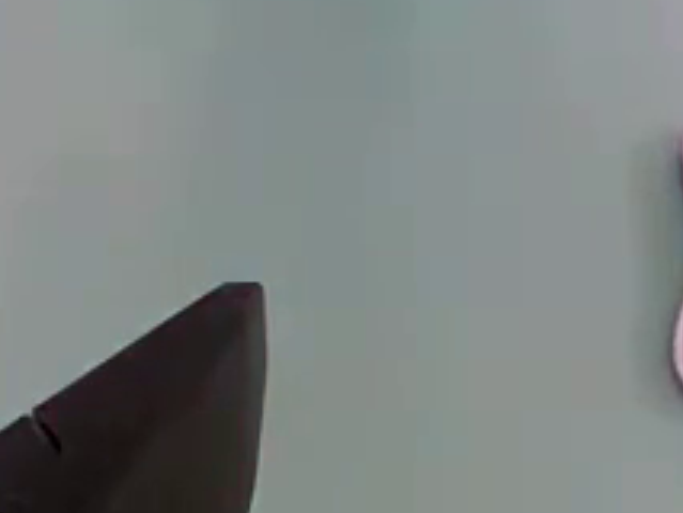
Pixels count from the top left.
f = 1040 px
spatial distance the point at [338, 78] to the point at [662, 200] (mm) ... 118
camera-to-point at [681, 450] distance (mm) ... 302
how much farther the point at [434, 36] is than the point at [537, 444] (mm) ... 73
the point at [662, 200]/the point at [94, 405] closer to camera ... point at [94, 405]
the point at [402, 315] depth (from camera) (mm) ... 308
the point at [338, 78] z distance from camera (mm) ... 350
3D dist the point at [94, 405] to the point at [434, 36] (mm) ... 309
